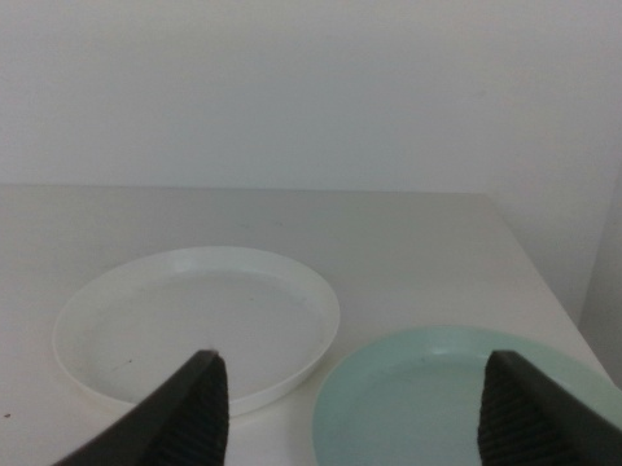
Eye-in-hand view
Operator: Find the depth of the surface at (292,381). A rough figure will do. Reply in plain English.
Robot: From the lens, the surface at (292,381) is about 36 cm away.
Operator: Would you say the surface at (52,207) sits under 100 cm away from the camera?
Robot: yes
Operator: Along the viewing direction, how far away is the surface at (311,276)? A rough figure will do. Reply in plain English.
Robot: Relative to the camera, the surface at (311,276) sits at a depth of 47 cm.
